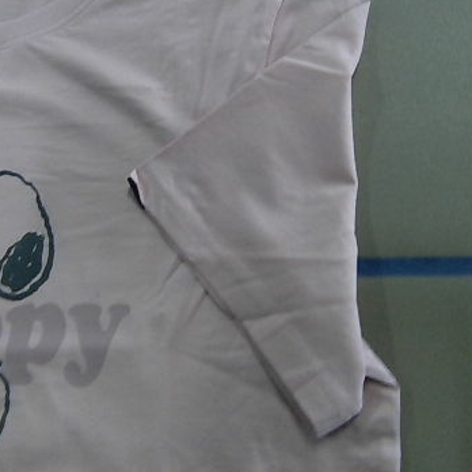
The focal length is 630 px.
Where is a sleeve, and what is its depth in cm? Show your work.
Position in the image: (250, 194)
Opposite edges: (137, 197), (354, 198)
Size in pixels = √((354 - 137)² + (198 - 197)²) = 217 px
Actual size ≈ 12.2 cm
Distance from the camera = focal length × actual size / size in pixels = 630 × 12.2 / 217 = 35.4 cm
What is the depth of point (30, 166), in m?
0.383
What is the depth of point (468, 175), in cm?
32.9
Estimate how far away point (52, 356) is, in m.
0.348
